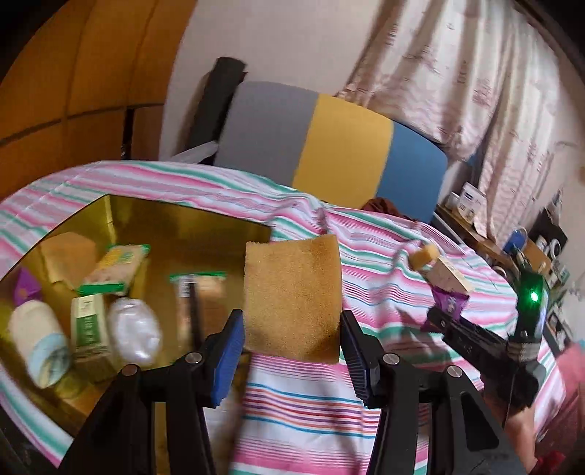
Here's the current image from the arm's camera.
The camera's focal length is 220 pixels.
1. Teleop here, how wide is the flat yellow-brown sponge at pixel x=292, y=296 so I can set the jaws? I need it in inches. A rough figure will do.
2 in
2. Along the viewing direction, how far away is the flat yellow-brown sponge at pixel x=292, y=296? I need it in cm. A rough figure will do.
13 cm
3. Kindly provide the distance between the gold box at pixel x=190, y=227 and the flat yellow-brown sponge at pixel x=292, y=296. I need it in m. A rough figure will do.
0.21 m
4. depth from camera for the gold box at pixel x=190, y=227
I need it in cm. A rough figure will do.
28 cm
